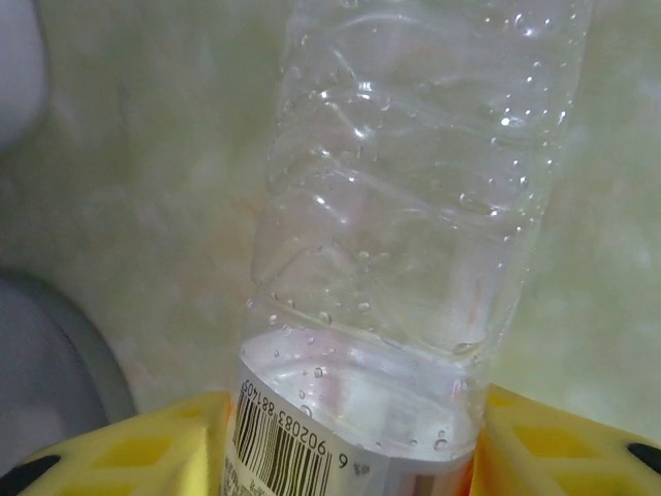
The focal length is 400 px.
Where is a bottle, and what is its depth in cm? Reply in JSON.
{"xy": [423, 109], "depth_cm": 15.8}
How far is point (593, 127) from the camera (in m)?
0.15
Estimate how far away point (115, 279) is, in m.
0.20
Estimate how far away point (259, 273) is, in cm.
17.9
